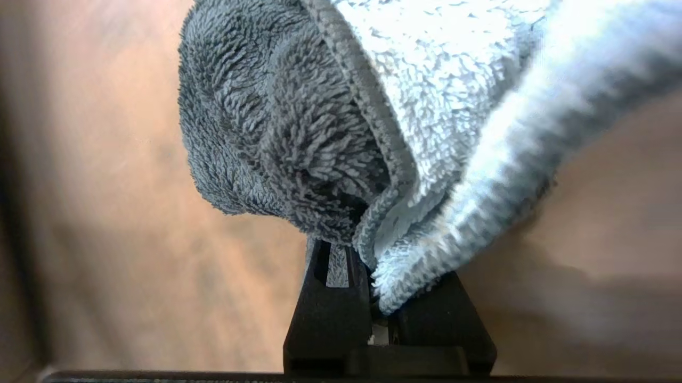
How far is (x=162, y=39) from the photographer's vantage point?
0.176m

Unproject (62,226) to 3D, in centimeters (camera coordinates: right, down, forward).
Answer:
(-20.7, 2.3, 25.0)

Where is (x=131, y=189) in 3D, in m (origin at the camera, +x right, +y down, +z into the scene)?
(-0.134, -0.003, 0.215)

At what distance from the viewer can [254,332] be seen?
0.710 ft

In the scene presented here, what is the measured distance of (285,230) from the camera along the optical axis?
18.4 cm

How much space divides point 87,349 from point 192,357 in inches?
4.51

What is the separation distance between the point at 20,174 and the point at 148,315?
13.9cm

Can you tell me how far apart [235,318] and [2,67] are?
0.730ft

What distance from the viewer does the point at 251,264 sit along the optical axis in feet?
0.659

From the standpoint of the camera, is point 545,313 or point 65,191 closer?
point 545,313

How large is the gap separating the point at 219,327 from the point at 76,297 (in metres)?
0.138

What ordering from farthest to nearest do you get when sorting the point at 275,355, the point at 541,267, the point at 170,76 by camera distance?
the point at 275,355
the point at 170,76
the point at 541,267

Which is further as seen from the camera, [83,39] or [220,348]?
[220,348]

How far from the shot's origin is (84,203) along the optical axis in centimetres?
23.5

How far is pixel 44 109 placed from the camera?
0.721ft

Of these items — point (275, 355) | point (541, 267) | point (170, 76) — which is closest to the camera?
point (541, 267)

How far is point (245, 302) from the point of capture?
212 mm

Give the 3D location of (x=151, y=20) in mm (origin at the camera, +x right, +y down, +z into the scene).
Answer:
(-100, -91, 176)

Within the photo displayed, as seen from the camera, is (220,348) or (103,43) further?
(220,348)

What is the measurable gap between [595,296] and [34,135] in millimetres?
337

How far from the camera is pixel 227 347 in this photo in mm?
229

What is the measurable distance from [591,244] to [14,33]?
0.331 m

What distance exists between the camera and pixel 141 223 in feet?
0.729
